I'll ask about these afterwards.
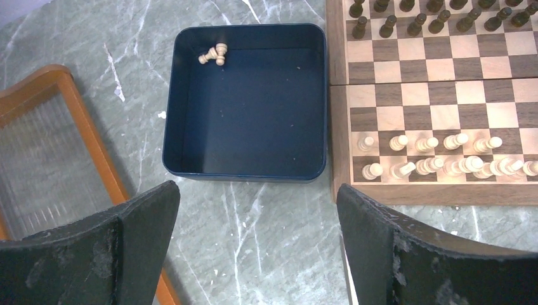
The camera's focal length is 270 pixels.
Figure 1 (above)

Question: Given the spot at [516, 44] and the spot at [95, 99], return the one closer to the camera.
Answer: The spot at [516, 44]

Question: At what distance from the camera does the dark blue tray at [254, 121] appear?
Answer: 365 millimeters

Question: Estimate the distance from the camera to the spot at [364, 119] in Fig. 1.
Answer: 325 millimeters

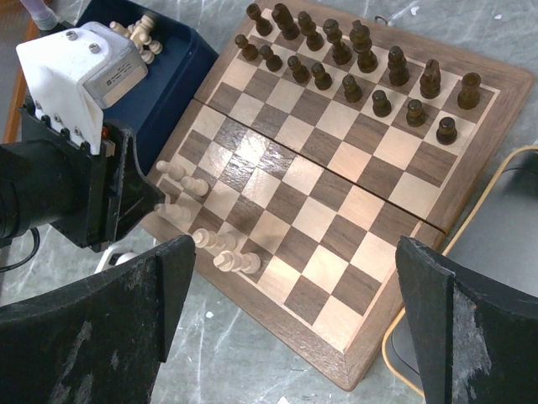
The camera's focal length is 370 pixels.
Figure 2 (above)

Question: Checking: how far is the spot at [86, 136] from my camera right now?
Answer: 243 millimeters

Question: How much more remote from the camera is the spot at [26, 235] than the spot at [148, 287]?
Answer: 390 millimeters

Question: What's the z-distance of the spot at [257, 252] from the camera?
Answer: 330 millimeters

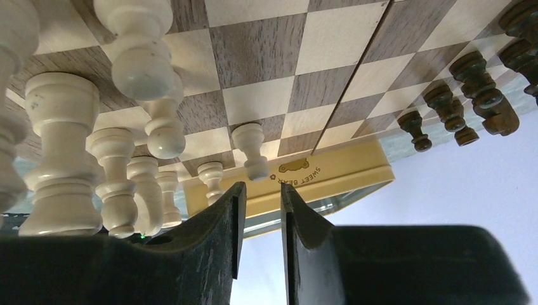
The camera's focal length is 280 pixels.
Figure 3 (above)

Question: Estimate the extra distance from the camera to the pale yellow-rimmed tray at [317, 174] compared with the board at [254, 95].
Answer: 108 millimeters

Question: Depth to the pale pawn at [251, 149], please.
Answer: 140 millimeters

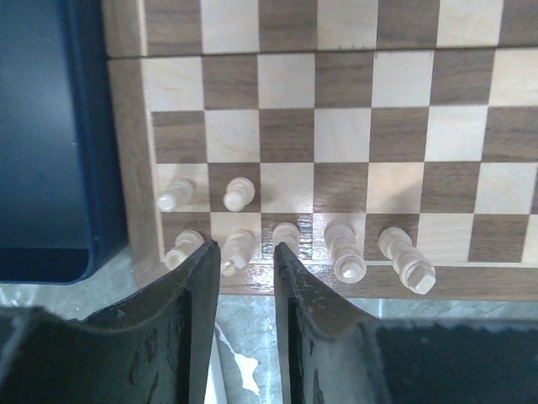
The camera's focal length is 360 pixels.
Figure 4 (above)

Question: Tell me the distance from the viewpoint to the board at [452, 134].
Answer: 199 millimeters

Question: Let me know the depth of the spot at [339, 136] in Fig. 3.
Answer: 193 millimeters

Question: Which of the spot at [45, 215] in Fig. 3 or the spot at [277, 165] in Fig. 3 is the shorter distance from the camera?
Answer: The spot at [45, 215] in Fig. 3

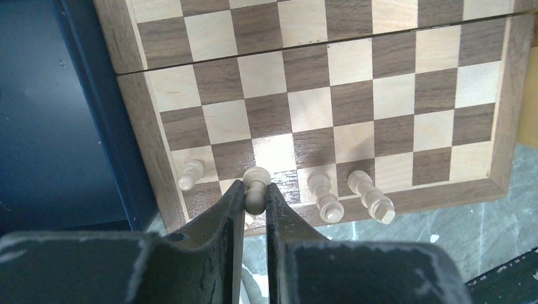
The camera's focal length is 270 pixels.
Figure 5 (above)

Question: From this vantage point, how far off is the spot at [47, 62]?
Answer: 203 millimeters

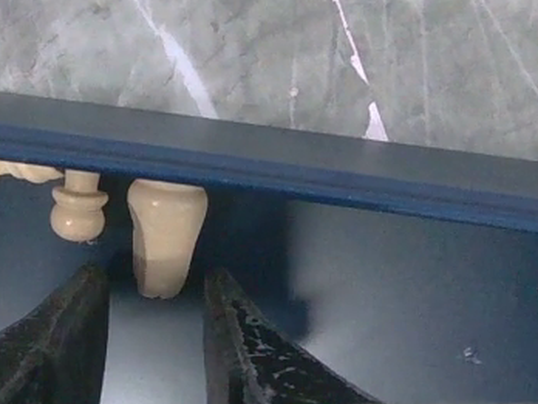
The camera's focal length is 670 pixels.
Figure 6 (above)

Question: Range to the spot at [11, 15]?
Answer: 140 millimeters

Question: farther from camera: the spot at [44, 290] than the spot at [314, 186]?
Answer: Yes

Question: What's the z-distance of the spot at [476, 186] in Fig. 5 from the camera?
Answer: 225 millimeters

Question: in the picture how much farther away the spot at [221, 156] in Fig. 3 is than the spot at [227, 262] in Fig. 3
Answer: 72 millimeters

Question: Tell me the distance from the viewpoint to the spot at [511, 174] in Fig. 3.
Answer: 461 millimeters

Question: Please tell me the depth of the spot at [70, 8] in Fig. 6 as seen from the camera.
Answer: 141 millimeters

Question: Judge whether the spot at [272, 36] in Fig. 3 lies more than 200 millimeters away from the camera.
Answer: No

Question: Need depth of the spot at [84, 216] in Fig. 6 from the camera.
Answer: 138 millimeters

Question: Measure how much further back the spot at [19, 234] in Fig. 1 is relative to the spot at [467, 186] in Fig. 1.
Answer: 71 millimeters

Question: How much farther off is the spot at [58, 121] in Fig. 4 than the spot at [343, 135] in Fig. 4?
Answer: 30 millimeters

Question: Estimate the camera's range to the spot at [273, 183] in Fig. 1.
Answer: 350 millimeters

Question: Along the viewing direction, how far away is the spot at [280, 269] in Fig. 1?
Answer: 331 millimeters

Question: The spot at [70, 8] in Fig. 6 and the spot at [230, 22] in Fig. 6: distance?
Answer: 35 millimeters

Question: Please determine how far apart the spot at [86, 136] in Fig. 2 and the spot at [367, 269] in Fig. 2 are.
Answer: 219 millimeters

